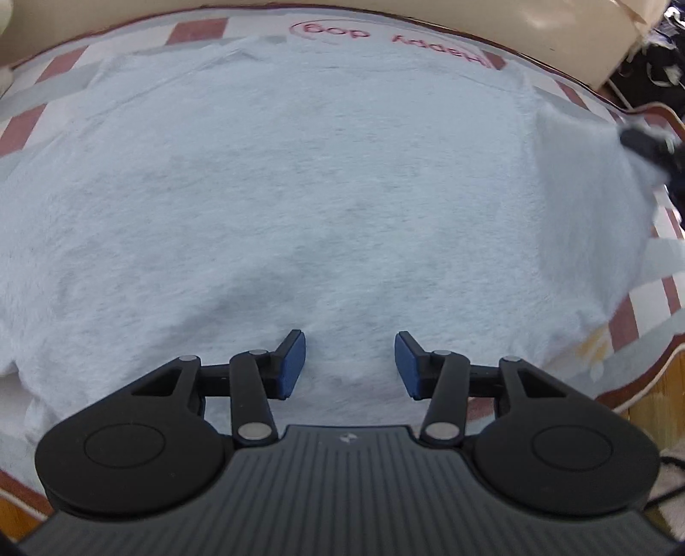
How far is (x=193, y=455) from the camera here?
1.94 inches

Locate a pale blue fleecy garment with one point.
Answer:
(299, 192)

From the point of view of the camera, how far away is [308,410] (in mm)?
157

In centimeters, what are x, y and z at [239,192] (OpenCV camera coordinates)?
(-6.8, -5.4, 18.8)

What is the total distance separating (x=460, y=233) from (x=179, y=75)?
29.2 cm

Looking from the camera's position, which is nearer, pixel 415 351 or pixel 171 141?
pixel 415 351

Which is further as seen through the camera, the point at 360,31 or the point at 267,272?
the point at 360,31

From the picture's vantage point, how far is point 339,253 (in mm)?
187

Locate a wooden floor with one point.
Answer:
(659,397)

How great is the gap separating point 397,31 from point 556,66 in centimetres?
34.0

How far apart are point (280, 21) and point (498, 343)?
0.419 meters

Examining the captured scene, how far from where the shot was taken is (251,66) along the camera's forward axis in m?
0.247

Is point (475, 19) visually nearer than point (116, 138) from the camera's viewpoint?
No

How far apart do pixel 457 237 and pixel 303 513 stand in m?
0.201

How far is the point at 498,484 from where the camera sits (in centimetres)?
4.2

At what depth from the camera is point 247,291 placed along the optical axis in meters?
0.167

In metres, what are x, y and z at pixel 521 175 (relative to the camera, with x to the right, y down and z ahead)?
(0.160, -0.095, 0.254)

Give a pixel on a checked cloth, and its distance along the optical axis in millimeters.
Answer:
(197, 31), 261 millimeters

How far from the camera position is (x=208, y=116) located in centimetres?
21.4

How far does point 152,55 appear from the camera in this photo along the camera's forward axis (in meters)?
0.234
